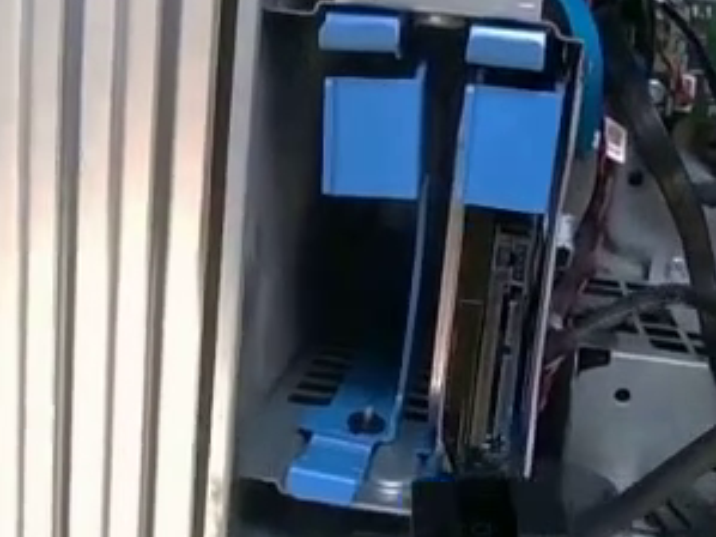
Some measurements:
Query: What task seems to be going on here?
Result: It looks like someone or something is working on the drive bay of an opened computer, perhaps fitting or removing a drive.
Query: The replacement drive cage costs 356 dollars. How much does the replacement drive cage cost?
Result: 356 dollars
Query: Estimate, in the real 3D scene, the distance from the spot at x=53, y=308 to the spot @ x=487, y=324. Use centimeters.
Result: Just about 24.6cm.
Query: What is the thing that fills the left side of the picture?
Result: It is a pale, ridged surface with vertical grooves that looks like metal.
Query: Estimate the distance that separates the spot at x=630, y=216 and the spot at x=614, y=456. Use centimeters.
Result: About 10.6cm.
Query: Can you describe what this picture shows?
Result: It shows a close view of a metal bay with blue plastic tabs and brackets, one slot empty and the other holding a part, with a ridged surface on the left and dark cables on the right.
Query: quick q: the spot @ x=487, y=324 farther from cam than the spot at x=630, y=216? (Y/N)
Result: N.
